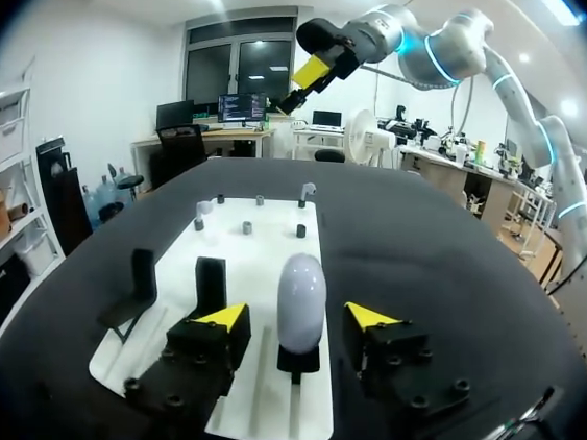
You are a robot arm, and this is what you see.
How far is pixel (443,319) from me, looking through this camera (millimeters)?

139 mm

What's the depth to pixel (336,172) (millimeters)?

542 mm

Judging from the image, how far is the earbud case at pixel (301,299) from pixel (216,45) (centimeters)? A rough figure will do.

354 cm

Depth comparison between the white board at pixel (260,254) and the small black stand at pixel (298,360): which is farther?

The white board

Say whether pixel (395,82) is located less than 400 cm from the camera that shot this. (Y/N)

Y

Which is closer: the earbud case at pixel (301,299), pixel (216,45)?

The earbud case at pixel (301,299)

